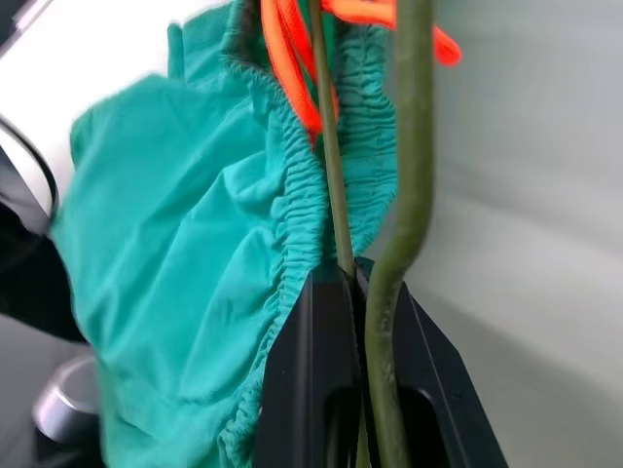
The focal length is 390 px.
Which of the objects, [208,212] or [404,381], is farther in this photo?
[208,212]

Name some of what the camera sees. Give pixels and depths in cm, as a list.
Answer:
- orange drawstring [292, 58]: 10.0 cm

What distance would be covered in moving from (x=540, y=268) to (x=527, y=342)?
3.0 cm

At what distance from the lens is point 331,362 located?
2.42 inches

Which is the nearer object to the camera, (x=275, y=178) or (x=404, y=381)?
(x=404, y=381)

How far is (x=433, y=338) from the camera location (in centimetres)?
6.7

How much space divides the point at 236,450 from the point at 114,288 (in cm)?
9.3

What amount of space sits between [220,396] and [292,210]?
57 millimetres

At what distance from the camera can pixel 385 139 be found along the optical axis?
0.346ft

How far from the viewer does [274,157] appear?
115mm

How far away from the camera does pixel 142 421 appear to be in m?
0.132

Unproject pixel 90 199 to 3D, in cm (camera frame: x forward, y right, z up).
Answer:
(18.3, -10.5, 1.7)

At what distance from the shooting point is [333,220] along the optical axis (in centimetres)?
8.8

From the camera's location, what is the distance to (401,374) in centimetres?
6.1

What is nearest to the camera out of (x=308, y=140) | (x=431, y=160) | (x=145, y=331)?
(x=431, y=160)

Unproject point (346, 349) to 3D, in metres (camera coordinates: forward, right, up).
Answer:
(0.063, 0.006, -0.019)

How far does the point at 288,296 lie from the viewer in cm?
9.7

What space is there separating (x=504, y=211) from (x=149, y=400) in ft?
0.521
